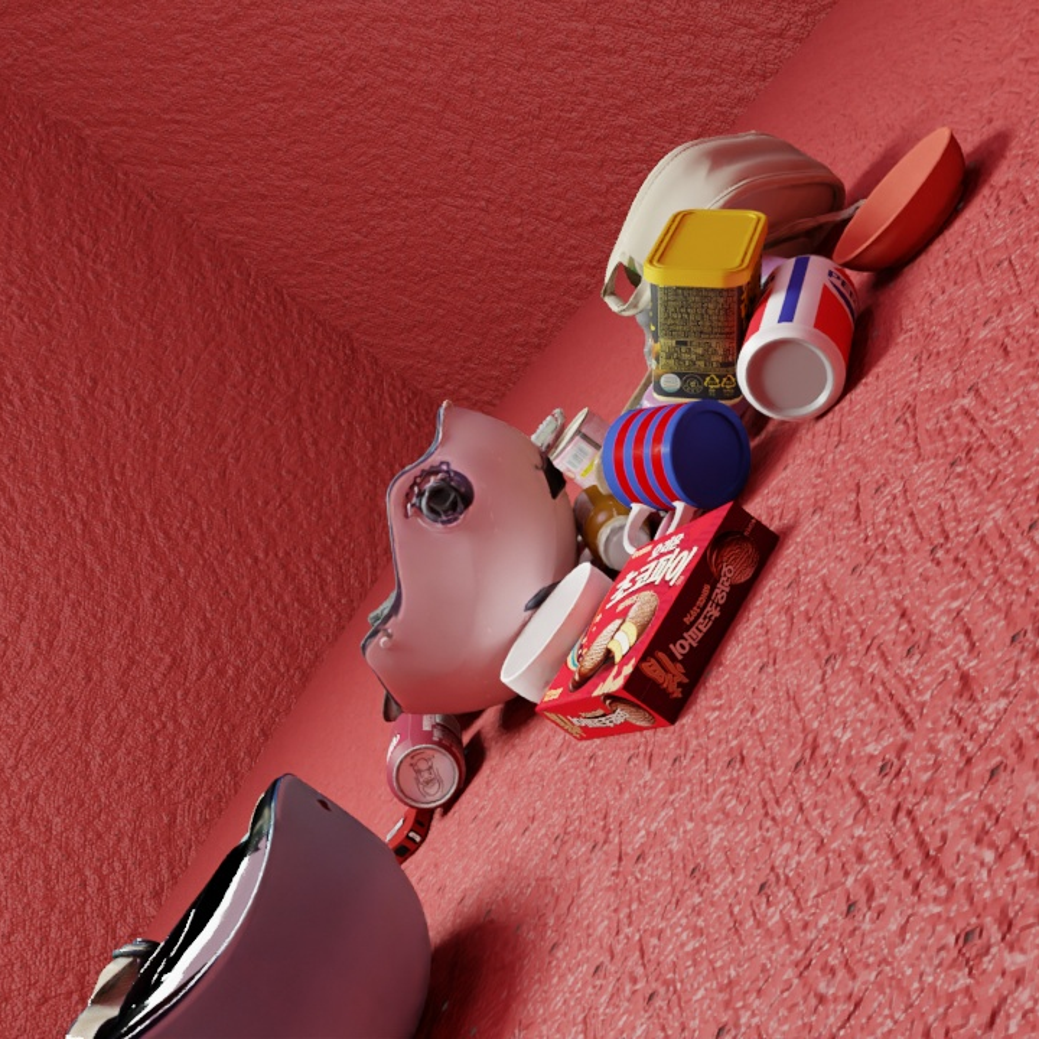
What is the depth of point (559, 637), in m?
0.910
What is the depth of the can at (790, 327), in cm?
90.3
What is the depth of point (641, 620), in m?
0.802
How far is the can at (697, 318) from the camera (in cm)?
95.7
